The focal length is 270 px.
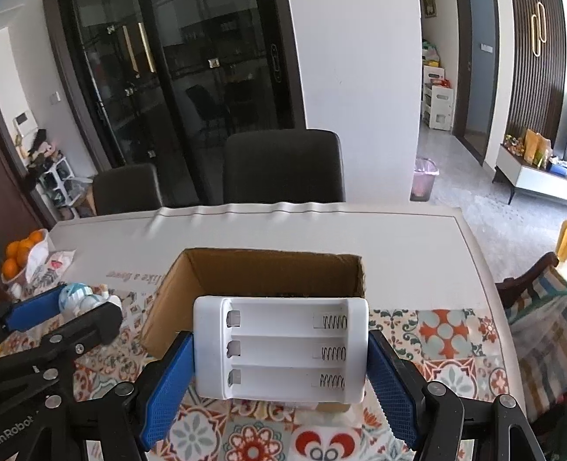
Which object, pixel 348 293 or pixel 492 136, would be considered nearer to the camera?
pixel 348 293

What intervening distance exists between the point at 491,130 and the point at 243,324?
2832 mm

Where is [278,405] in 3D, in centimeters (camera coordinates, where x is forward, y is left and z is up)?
(30.5, 0.6, -23.1)

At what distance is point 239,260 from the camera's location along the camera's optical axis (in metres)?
0.330

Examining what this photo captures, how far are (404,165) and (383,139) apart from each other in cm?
20.5

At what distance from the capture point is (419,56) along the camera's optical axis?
969mm

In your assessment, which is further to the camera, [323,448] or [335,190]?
[335,190]

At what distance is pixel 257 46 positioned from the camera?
116.9 cm

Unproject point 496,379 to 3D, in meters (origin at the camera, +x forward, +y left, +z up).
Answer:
(0.263, -0.325, -0.209)

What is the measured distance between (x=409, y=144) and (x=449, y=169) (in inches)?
49.73

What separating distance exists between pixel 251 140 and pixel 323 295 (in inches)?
23.11

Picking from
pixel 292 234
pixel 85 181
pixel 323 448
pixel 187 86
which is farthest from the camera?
pixel 85 181

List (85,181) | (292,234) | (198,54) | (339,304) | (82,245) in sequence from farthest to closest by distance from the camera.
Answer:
(85,181), (198,54), (82,245), (292,234), (339,304)

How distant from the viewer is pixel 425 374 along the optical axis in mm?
302

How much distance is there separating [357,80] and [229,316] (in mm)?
1327

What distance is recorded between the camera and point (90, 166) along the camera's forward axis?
1641 millimetres

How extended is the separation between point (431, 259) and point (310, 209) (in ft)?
0.959

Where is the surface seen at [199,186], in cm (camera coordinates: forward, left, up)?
(181.2, 58.5, 31.6)

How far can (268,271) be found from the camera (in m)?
0.334

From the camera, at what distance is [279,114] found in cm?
137.6

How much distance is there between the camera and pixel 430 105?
2.791 m

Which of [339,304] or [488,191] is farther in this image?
[488,191]

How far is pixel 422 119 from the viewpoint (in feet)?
10.462
